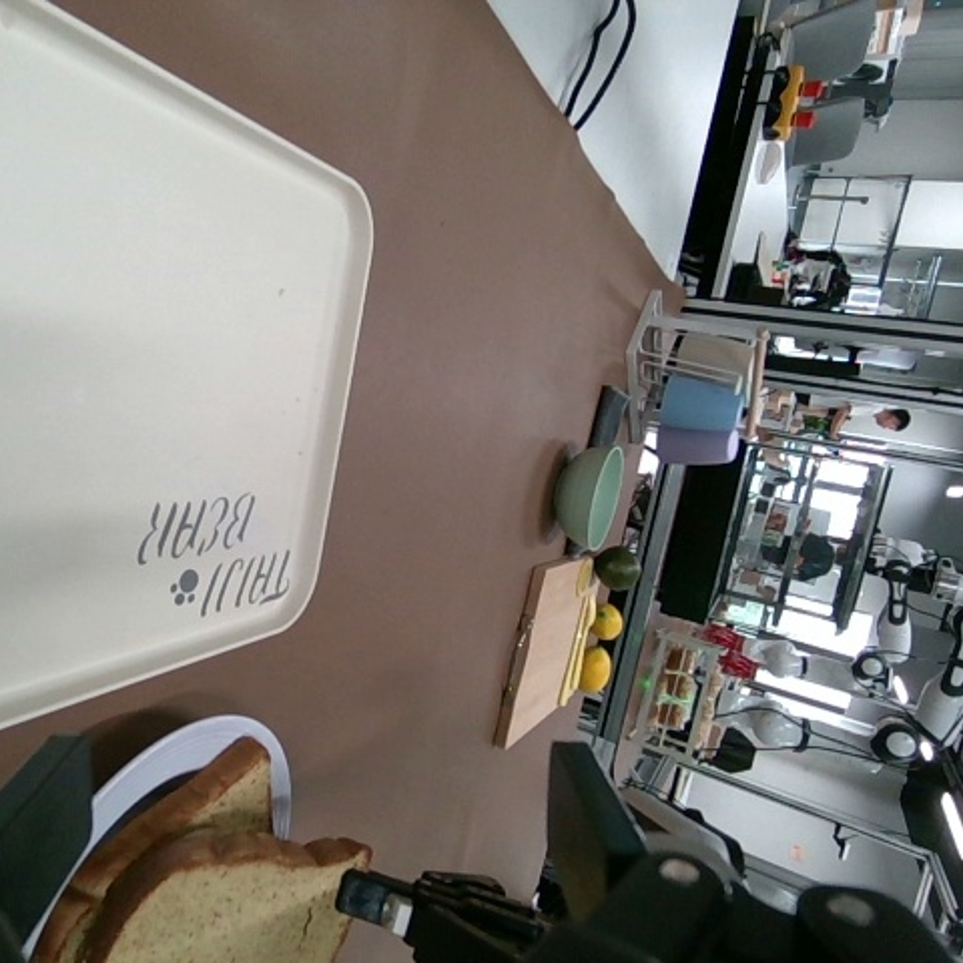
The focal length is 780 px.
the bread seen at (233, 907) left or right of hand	left
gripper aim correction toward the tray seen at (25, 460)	left 12.4cm and up 6.2cm
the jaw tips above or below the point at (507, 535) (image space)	below
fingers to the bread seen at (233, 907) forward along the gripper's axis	22.0cm
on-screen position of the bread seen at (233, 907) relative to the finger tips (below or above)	below
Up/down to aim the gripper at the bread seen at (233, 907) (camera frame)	down
